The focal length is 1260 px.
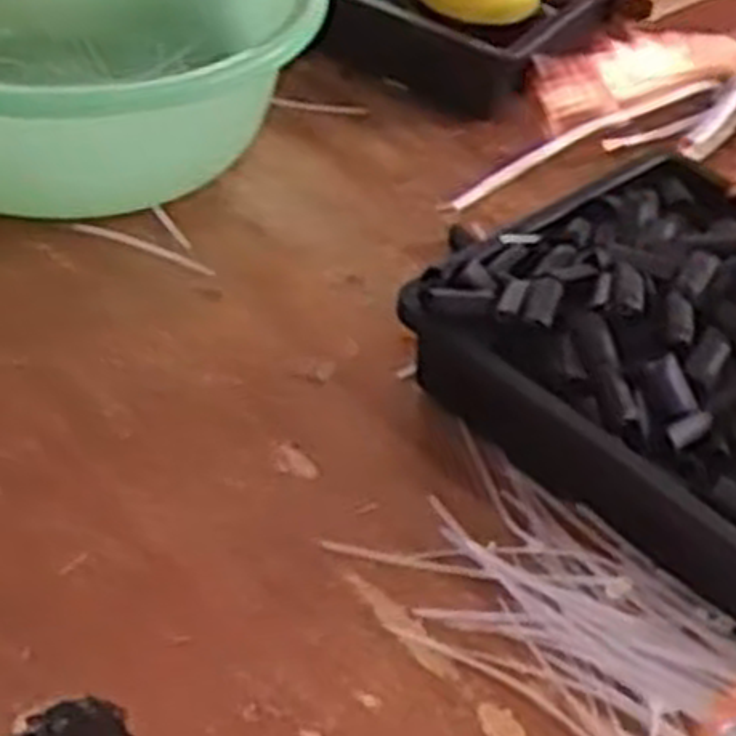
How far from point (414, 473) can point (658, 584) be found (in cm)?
13.0

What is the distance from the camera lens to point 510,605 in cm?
57.4

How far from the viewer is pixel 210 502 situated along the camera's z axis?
1.988ft

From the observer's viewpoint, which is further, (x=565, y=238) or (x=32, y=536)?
(x=565, y=238)

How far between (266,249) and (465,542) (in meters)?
0.242

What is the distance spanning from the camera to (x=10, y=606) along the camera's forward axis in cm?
55.2

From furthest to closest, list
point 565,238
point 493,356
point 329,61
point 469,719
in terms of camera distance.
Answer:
point 329,61
point 565,238
point 493,356
point 469,719

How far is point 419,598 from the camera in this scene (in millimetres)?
577

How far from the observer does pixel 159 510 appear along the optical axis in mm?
599

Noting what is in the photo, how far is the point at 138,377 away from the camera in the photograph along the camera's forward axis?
0.663 meters

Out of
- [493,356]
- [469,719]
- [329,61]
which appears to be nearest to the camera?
[469,719]

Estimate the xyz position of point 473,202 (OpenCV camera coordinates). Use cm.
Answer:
(6.4, -10.0, 75.8)

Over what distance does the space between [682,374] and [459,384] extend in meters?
0.112

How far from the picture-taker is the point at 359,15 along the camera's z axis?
2.828 ft

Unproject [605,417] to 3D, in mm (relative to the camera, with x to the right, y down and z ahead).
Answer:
(111, 23, 589)

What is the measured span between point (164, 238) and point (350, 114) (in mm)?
187

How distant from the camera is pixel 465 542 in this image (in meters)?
0.594

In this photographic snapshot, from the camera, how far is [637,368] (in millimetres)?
598

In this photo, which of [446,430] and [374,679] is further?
[446,430]

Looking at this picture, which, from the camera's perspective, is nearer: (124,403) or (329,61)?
(124,403)

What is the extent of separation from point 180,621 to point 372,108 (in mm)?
424

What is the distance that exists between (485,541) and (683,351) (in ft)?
0.433

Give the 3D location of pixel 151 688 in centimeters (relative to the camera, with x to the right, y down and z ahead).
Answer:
(-8.9, 13.2, 53.2)
